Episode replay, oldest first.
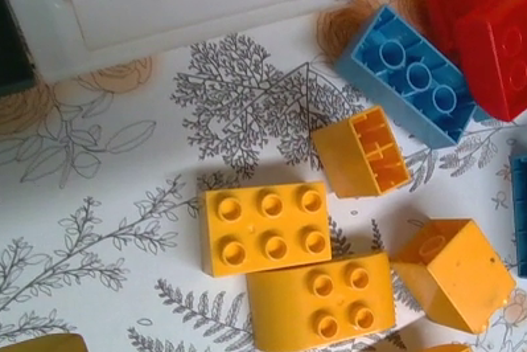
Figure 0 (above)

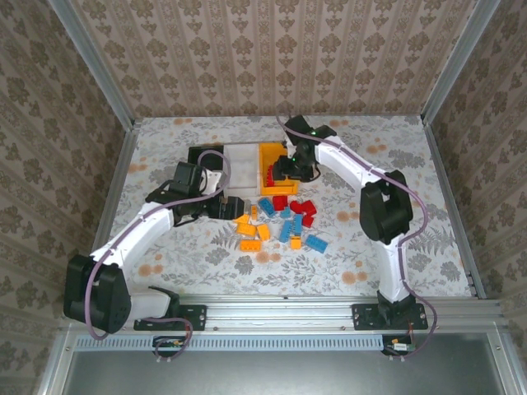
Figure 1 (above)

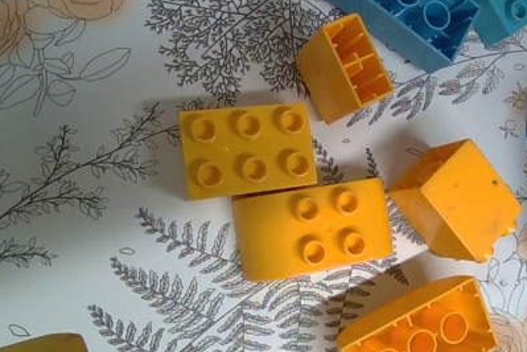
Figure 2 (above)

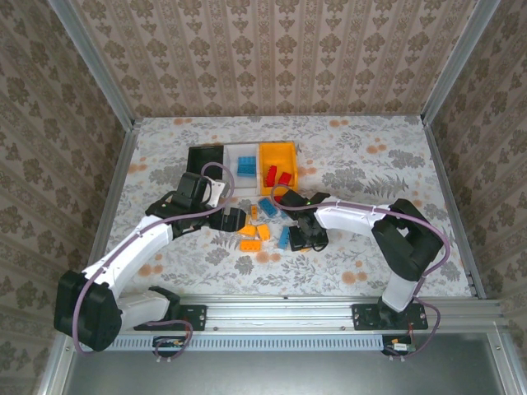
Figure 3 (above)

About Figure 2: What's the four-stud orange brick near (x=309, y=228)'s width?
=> 3 centimetres.
